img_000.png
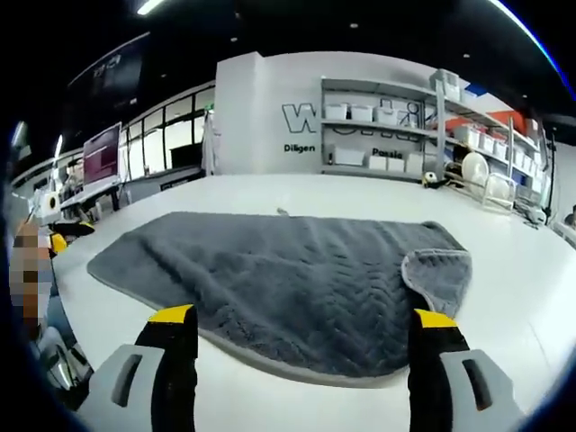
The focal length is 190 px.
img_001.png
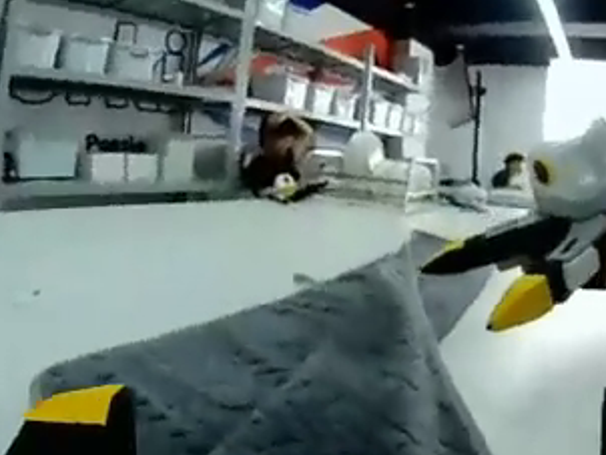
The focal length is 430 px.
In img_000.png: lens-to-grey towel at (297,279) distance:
0.7 feet
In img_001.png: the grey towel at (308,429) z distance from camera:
0.7 feet
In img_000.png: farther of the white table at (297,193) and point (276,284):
The white table at (297,193)
